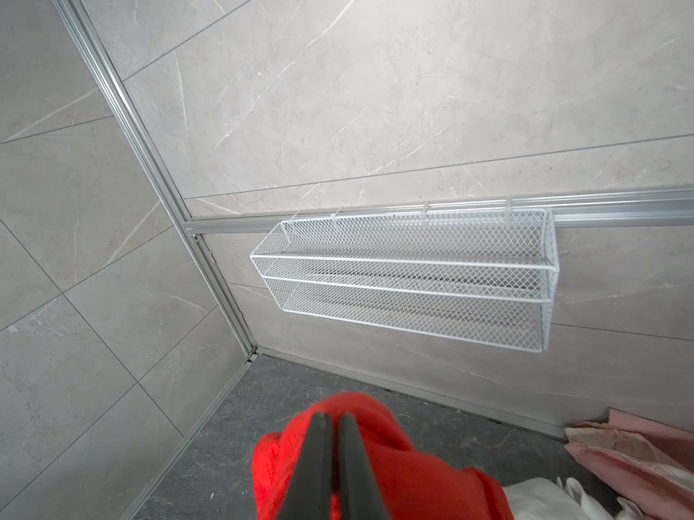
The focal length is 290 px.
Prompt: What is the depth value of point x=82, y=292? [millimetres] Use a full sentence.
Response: The distance from the camera to point x=82, y=292 is 573mm.

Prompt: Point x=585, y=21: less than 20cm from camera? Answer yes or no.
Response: No

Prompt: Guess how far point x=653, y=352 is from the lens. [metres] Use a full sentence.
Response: The camera is separated from point x=653, y=352 by 0.430m.

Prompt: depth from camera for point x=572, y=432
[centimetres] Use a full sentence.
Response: Point x=572, y=432 sits 53.5cm from the camera.

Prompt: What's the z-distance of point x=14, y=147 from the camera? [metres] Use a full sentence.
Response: In this image, the depth of point x=14, y=147 is roughly 0.483m.

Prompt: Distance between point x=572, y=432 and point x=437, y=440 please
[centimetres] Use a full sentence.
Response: Point x=572, y=432 and point x=437, y=440 are 23.1cm apart.

